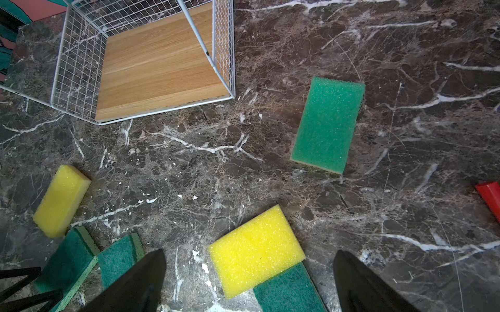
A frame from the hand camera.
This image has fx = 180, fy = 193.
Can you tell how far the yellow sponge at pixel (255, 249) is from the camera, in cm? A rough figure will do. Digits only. 23
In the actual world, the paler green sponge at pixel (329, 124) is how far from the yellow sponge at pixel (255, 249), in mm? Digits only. 183
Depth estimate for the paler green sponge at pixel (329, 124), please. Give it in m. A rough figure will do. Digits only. 0.23
